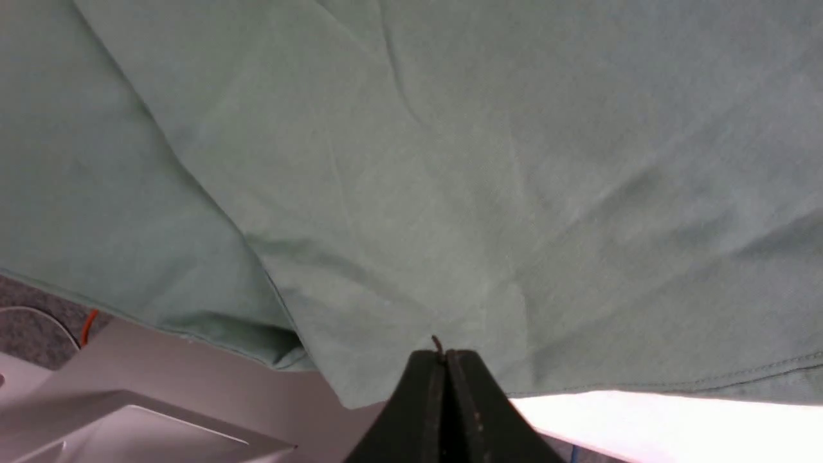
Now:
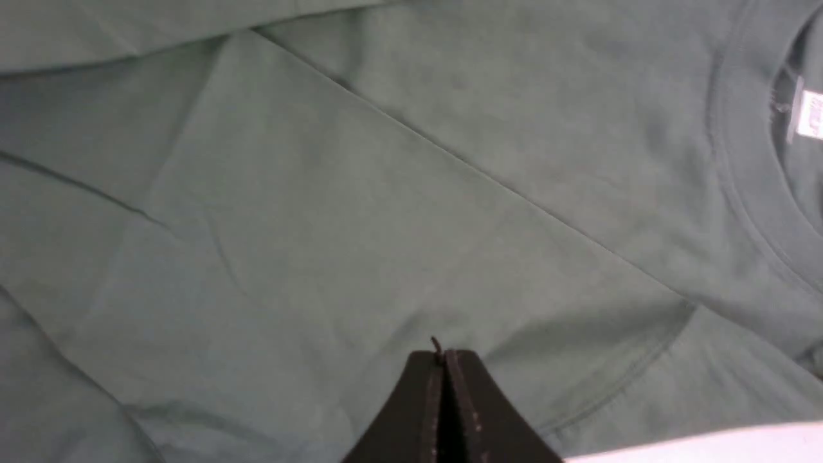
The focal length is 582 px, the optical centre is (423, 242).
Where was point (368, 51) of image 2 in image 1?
out of view
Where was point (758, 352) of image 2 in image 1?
out of view
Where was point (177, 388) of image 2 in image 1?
[312, 223]
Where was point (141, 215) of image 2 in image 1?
out of view
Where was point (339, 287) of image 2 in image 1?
[543, 118]
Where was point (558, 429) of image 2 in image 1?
out of view
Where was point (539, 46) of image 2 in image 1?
out of view
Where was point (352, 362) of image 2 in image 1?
[542, 226]
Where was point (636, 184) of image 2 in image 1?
out of view
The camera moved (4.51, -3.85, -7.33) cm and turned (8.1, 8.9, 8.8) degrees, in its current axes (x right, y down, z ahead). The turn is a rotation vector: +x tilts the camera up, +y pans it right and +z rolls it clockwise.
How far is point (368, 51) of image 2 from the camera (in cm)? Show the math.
Same point in image 1: out of view, so can't triangulate
Depth ≈ 27.7 cm
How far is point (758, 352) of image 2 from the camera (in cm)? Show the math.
Same point in image 1: out of view, so can't triangulate
Depth ≈ 27.0 cm
